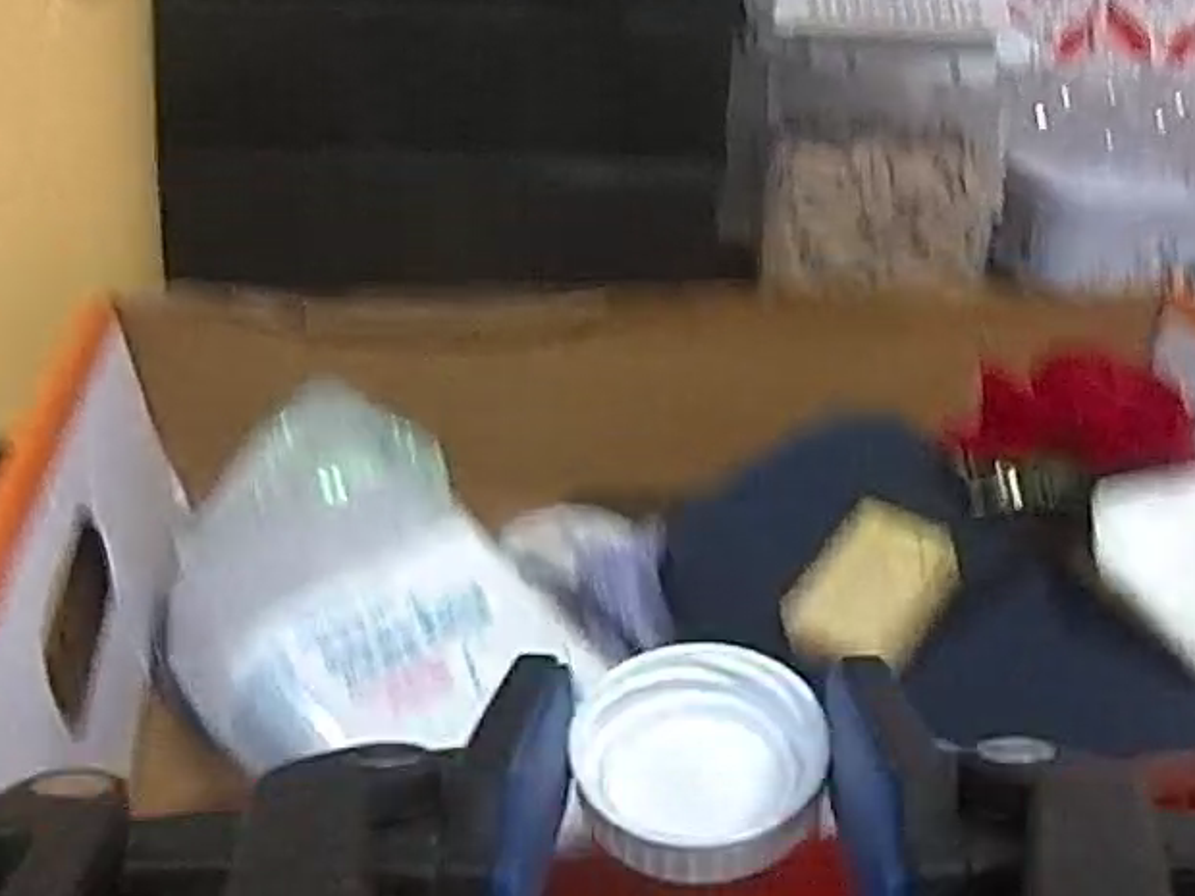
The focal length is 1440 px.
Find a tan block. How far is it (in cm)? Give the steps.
Pixel: (872, 573)
Edges: (820, 553), (926, 633)
Apparent size = sqrt((926 - 820)^2 + (633 - 553)^2) = 133 px
Physical size ≈ 2.7 cm
Depth = focal length * physical size / apparent size = 1440 * 2.7 / 133 = 29.2 cm
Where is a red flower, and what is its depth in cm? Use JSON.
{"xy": [1074, 401], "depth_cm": 30.0}
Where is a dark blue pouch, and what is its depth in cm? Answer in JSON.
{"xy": [1022, 671], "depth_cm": 27.6}
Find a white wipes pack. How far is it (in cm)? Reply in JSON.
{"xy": [349, 615], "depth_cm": 25.8}
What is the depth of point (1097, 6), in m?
0.67
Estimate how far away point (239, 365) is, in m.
0.39
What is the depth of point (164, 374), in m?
0.38
